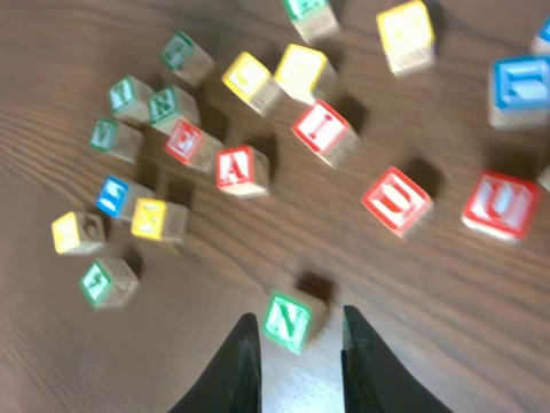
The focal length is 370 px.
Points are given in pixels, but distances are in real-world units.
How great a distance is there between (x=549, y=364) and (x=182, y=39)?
350mm

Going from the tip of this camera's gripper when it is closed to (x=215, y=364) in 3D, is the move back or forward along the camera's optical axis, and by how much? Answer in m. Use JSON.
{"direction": "back", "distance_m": 0.026}

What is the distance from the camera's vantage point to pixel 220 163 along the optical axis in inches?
11.16

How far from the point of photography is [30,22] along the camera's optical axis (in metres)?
0.482

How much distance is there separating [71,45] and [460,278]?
471 mm

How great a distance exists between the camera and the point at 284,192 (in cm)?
29.0

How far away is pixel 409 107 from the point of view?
0.257m

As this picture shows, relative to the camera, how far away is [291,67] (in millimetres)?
269

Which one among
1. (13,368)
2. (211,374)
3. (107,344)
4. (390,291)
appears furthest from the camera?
(13,368)

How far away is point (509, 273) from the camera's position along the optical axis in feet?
0.711

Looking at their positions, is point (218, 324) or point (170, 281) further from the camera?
point (170, 281)

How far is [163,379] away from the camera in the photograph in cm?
31.2

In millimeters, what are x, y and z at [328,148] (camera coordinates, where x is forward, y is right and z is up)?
(251, 36, 39)

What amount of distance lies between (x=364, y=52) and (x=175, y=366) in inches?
11.48

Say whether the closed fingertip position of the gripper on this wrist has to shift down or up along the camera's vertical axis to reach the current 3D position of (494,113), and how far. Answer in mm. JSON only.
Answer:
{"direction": "up", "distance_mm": 90}

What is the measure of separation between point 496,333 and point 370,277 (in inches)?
3.19

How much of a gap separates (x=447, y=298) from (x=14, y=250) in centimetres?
44.5

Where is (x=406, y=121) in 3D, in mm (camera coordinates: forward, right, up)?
(257, 92, 60)

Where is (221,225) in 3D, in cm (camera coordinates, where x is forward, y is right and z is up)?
(31.0, -4.4, -1.6)

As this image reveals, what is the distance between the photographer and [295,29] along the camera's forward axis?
0.309 meters

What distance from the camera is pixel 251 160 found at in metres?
0.272

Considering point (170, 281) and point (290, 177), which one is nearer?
point (290, 177)

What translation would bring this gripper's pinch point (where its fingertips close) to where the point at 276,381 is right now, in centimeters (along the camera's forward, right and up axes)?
(17.5, -0.2, -9.2)

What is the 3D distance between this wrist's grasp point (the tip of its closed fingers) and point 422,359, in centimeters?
17.4

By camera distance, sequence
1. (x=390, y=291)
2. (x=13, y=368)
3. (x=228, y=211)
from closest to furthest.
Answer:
(x=390, y=291) → (x=228, y=211) → (x=13, y=368)

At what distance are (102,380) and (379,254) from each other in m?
0.274
